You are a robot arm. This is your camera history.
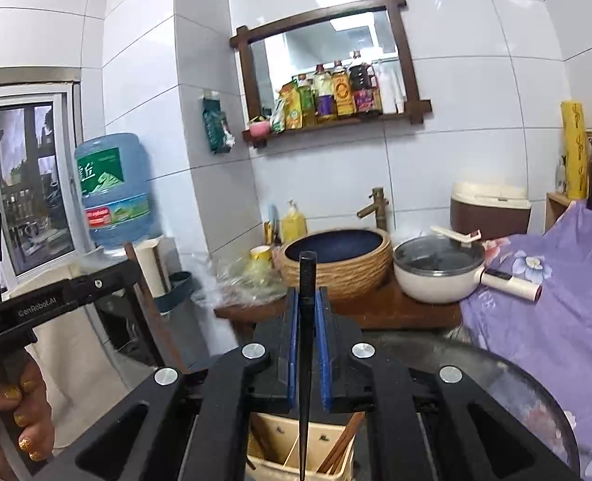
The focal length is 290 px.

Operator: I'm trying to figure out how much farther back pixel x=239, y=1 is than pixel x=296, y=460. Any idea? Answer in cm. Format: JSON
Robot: {"estimate_cm": 73.1}
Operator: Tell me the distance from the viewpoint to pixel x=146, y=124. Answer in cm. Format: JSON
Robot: {"estimate_cm": 90.1}
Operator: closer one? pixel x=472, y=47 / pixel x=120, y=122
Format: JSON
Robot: {"estimate": "pixel x=472, y=47"}
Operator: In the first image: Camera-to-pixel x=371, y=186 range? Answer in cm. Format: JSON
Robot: {"estimate_cm": 109.5}
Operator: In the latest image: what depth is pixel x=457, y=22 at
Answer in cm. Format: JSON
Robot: {"estimate_cm": 73.6}
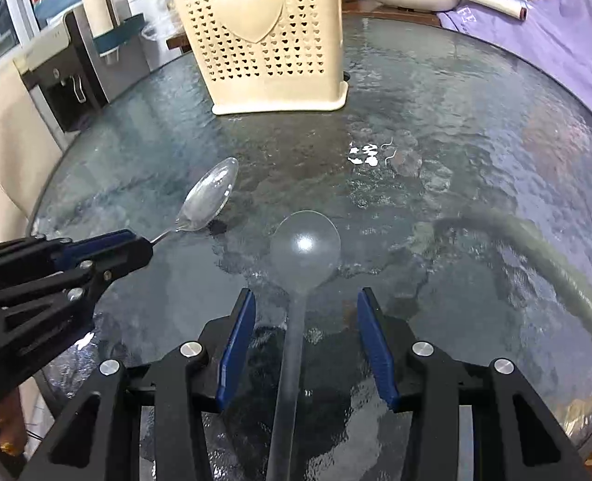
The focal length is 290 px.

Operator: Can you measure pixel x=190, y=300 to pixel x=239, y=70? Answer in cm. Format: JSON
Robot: {"estimate_cm": 19.8}
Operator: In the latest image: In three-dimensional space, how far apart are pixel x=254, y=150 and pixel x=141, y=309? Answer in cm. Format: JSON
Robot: {"estimate_cm": 14.8}
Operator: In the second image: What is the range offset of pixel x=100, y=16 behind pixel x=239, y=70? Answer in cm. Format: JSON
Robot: {"estimate_cm": 23.9}
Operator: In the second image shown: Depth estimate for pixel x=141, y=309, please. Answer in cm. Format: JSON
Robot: {"estimate_cm": 15.3}
